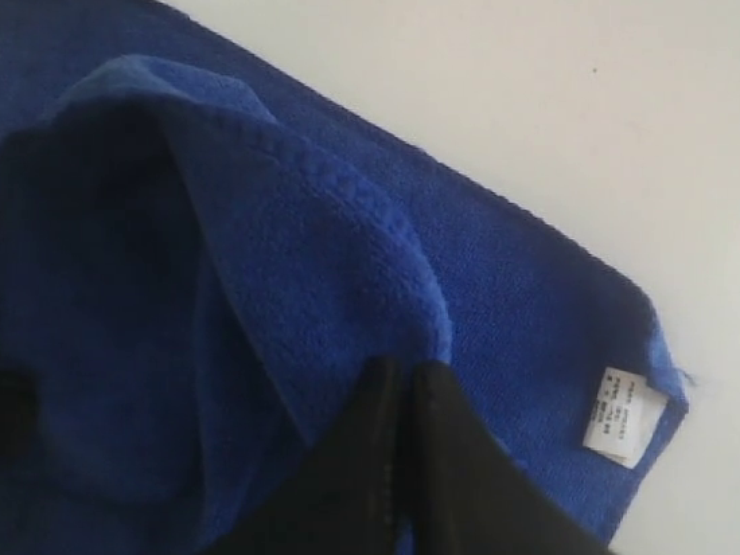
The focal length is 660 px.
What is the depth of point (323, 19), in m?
0.239
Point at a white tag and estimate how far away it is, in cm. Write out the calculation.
Pixel: (627, 407)
Edge pixels: (605, 456), (641, 376)
Apparent span = sqrt((641 - 605)**2 + (456 - 376)**2) = 88 px
Real span ~ 2.5 cm
Depth = focal length * real span / apparent span = 660 * 2.5 / 88 = 18.8 cm
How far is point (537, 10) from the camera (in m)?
0.237
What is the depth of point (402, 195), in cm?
21.0
